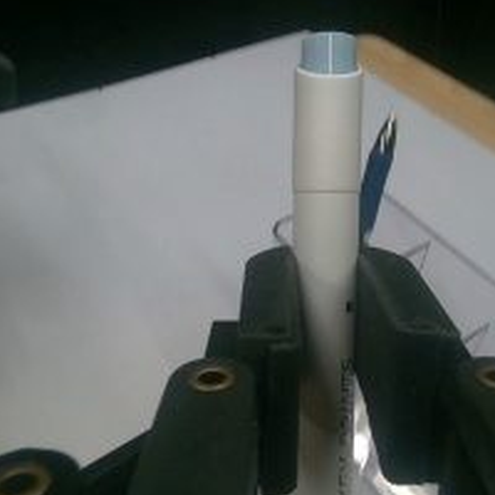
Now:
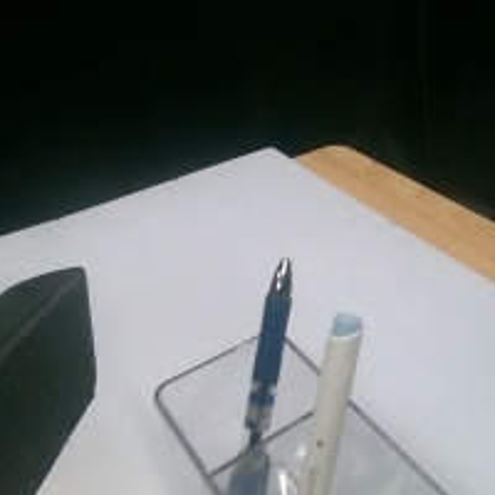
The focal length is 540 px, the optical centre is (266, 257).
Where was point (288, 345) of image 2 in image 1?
[385, 197]
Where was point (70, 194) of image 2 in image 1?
[82, 74]
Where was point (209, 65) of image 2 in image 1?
out of view
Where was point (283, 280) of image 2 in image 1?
[387, 137]
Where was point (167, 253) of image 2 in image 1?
[215, 129]
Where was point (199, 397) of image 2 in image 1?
hidden
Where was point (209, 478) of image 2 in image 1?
hidden
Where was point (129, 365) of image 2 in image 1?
[194, 228]
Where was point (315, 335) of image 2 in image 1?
hidden
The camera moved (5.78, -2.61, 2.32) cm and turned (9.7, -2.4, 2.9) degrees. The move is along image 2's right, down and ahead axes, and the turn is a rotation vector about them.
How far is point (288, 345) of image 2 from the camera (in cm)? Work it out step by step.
Match in image 1: (385, 197)
Lens distortion: small
Corrected for the turn = (385, 197) rotated by (-9.7, 2.4, -2.9) degrees = (407, 282)
Parallax in x = 407 − 288 = 119 px
Pixels from centre = 407 − 266 = 141 px
Depth = (focal length × move right − pixels from centre × move ahead) / parallax = (540 × 5.78 − 141 × 2.32) / 119 = (3121.2 − 327.12) / 119 = 2794.08 / 119 = 23.5 cm
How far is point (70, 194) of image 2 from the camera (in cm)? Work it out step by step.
Match in image 1: (82, 74)
Lens distortion: small
Corrected for the turn = (82, 74) rotated by (-9.7, 2.4, -2.9) degrees = (107, 181)
Parallax in x = 107 − 70 = 37 px
Pixels from centre = 107 − 266 = -159 px
Depth = (focal length × move right − pixels from centre × move ahead) / parallax = (540 × 5.78 − (-159) × 2.32) / 37 = (3121.2 − (-368.88)) / 37 = 3490.08 / 37 = 94.3 cm
